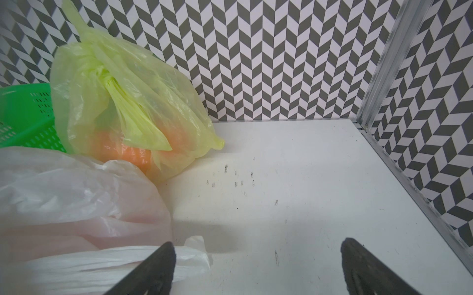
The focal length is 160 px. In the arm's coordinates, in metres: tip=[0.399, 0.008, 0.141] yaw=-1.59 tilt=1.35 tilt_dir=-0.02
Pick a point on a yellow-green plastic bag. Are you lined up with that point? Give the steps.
Yellow-green plastic bag: at (130, 113)
Spot straight below the gripper: below the picture
Offset right in the picture ≈ -0.148 m
Offset up in the picture ≈ 0.146 m
Picture right, in the arm's axes = (cos(yaw), sin(yaw)) = (cos(-1.59), sin(-1.59)) = (-0.019, -1.000)
Picture up, in the arm's axes = (-sin(yaw), cos(yaw)) = (1.000, -0.019)
Move = offset right · picture right + offset up · picture up = -0.148 · (-0.019, -1.000) + 0.146 · (1.000, -0.019) = (0.149, 0.145) m
Target = tip + move = (0.399, 0.008) + (0.149, 0.145) = (0.548, 0.153) m
Length of the move = √(0.149² + 0.145²) = 0.208 m
Lined up (within 0.02 m)? 0.208 ≥ 0.02, so no
